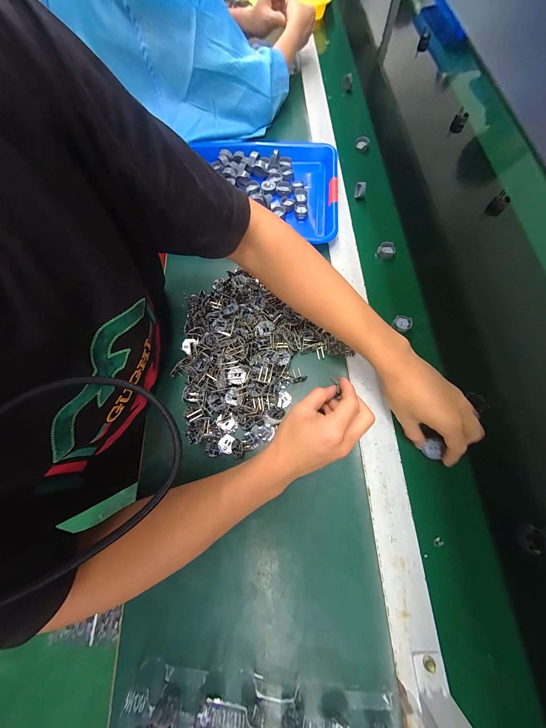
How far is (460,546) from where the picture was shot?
283 millimetres

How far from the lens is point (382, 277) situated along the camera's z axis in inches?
16.69

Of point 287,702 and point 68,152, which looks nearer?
point 68,152

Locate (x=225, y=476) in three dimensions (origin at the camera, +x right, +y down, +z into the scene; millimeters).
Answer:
(-52, 125, 264)

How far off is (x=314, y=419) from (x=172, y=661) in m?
0.294

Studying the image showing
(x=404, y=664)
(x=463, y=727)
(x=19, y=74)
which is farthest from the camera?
(x=404, y=664)

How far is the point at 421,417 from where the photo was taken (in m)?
0.271

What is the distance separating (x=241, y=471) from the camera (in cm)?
25.6

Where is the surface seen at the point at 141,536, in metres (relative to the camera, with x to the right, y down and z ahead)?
(-0.132, 0.173, 0.240)

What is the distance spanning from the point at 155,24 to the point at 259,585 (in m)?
0.854

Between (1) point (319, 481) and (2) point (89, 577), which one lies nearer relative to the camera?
(2) point (89, 577)

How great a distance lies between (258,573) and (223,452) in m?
0.140

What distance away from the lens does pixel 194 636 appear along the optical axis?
25.6 centimetres

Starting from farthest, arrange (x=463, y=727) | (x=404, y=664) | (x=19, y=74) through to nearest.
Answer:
(x=404, y=664) → (x=463, y=727) → (x=19, y=74)

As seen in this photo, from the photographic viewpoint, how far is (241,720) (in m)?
0.216

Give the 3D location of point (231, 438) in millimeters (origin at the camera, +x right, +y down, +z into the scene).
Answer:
(-57, 102, 324)

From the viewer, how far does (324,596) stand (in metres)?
0.268

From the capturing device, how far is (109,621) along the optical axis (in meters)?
0.754

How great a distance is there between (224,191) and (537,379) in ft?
2.067

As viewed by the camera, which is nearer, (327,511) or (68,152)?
(68,152)

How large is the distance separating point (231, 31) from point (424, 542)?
0.886 metres

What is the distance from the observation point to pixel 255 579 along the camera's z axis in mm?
273

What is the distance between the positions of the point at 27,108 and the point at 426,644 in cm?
54.9
